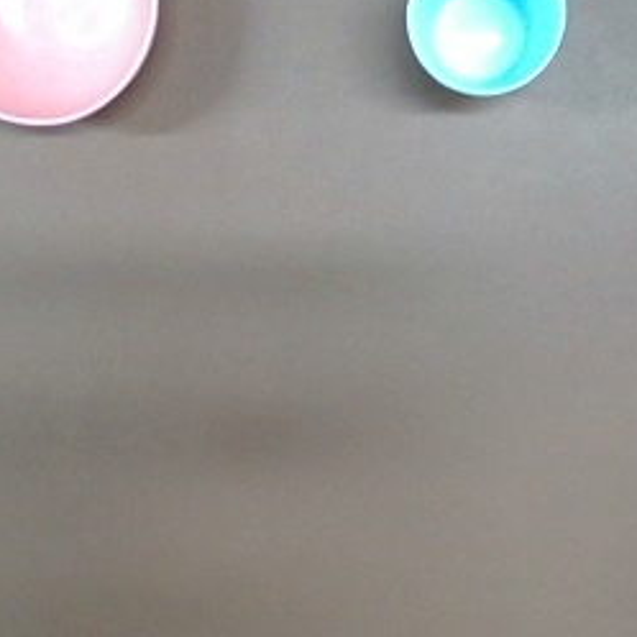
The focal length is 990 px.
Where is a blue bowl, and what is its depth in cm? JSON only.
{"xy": [484, 3], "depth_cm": 54.7}
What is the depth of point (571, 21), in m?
0.555
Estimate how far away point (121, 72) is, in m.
0.556
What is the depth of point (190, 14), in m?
0.568
